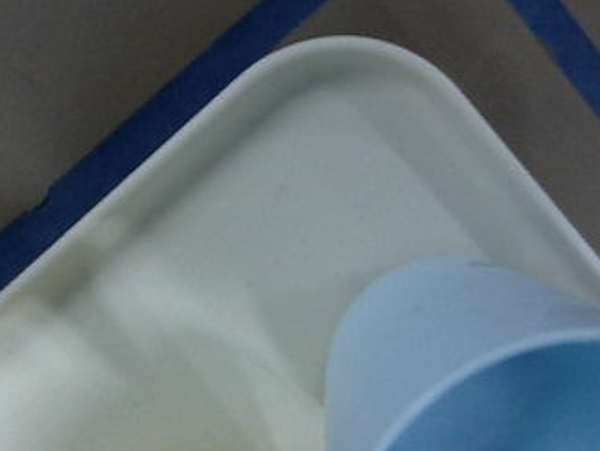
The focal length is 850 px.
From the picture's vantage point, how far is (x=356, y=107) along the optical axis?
19.8 centimetres

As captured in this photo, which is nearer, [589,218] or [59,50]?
[59,50]

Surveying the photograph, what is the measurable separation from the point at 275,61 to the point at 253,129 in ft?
0.057

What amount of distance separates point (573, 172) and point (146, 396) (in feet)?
0.388

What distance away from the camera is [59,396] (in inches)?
8.17

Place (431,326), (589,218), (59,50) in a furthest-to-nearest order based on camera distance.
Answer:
(589,218) → (59,50) → (431,326)

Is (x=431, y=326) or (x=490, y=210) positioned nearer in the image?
(x=431, y=326)

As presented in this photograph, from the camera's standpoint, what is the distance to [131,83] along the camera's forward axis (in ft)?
0.643

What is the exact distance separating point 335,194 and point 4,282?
0.267ft

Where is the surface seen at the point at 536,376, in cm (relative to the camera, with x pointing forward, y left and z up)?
(20.8, -5.7, -3.6)

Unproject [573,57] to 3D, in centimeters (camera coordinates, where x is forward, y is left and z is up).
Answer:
(20.5, -6.6, 4.0)

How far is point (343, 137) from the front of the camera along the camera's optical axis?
199mm

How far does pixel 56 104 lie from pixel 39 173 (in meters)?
0.017

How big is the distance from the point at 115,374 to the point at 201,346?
0.071ft

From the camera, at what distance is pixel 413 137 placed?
7.89 inches

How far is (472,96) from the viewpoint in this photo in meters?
0.204

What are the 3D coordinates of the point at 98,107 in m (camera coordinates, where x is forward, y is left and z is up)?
(0.196, 0.047, 0.027)

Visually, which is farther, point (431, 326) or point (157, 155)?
point (157, 155)

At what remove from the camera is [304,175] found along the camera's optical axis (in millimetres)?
201

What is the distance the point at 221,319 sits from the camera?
20.7 centimetres

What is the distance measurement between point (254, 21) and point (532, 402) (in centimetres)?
11.3

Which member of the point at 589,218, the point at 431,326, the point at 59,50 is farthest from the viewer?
the point at 589,218

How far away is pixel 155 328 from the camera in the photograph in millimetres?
206
